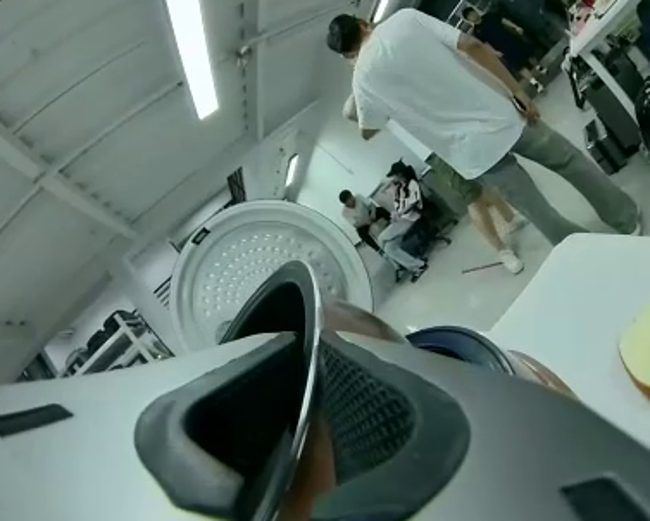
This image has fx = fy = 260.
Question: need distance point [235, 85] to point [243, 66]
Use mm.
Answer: The distance is about 236 mm.

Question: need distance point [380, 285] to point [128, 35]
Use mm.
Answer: The distance is about 3658 mm.

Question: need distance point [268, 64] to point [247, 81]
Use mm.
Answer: The distance is about 324 mm.

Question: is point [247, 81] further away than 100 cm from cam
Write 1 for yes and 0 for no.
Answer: 1

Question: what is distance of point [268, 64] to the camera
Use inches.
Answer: Maybe 89.1 in.

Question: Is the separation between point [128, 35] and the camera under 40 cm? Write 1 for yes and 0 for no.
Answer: 0

